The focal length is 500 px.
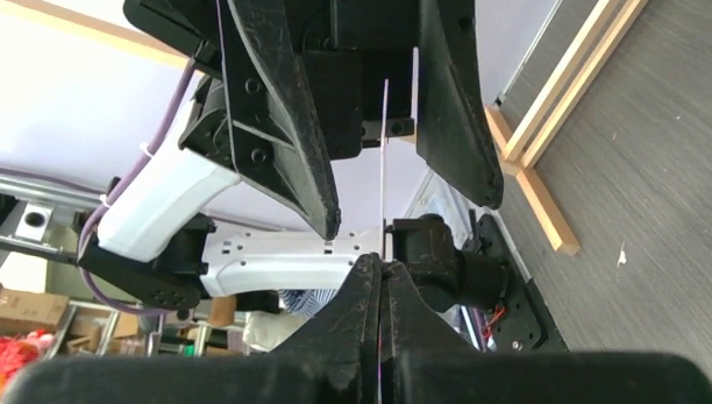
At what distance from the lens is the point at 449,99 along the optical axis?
198 mm

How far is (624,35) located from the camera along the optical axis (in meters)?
0.48

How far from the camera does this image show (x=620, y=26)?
1.556 feet

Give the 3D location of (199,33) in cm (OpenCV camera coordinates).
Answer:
(-8.4, -9.1, 27.8)

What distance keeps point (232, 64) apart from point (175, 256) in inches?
13.64

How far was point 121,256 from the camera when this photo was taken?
475 mm

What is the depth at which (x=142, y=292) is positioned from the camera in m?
0.49

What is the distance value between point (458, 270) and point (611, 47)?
0.28 metres

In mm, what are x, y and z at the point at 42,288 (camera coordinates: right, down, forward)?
(-2308, 637, 3858)

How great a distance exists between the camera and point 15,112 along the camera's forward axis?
0.72 m

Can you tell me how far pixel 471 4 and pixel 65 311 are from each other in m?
4.28

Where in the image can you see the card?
(384, 151)

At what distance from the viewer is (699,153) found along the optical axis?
1.231 ft

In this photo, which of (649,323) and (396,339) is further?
(649,323)

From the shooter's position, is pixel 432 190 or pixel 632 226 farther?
pixel 432 190

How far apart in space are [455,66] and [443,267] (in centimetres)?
34.1

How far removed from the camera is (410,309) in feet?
0.32

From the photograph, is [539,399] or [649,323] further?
[649,323]
